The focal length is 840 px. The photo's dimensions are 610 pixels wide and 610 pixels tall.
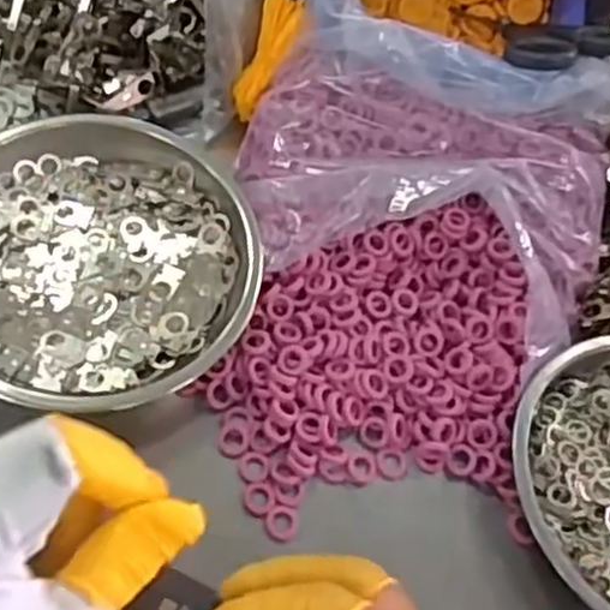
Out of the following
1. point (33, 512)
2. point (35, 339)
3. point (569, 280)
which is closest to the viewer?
point (33, 512)

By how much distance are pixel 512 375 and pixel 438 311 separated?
43mm

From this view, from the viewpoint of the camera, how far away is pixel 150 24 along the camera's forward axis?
0.42m

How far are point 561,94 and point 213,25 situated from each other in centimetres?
17.0

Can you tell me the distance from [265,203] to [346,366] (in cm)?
8.4

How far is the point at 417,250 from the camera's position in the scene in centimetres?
40.6

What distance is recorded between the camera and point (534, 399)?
37.0cm

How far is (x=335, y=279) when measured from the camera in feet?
1.27

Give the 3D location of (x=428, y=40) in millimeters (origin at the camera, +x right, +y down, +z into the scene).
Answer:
(56, -123, 388)

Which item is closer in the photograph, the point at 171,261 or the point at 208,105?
the point at 171,261

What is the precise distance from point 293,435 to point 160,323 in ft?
0.25

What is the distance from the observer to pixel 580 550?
1.149ft

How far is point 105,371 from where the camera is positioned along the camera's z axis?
0.35 metres

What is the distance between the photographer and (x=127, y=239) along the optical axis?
1.263 ft

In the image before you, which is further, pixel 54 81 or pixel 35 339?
pixel 54 81

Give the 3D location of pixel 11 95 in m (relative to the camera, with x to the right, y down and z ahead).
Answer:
(-0.152, -0.109, 0.421)

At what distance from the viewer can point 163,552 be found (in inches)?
10.13

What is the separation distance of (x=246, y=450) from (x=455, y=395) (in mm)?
93

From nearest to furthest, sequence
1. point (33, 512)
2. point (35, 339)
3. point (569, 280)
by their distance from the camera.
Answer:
point (33, 512), point (35, 339), point (569, 280)

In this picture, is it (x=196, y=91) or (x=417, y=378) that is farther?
(x=196, y=91)

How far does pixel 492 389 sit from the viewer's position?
1.234 feet

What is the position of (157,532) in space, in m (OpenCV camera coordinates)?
(-0.045, 0.068, 0.256)
